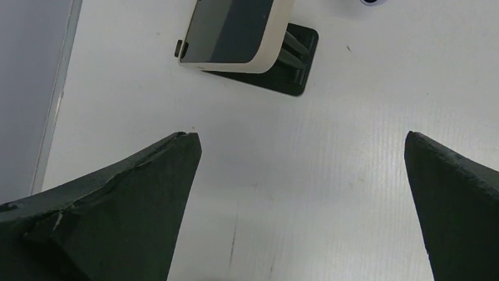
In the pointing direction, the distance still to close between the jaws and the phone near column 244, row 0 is 0.111 meters.
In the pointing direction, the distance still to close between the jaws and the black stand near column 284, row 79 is 0.157 meters.
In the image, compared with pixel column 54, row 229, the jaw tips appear higher.
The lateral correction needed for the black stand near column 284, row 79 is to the left.
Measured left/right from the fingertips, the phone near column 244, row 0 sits 0.036 meters to the left.
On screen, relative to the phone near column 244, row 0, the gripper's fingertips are lower.
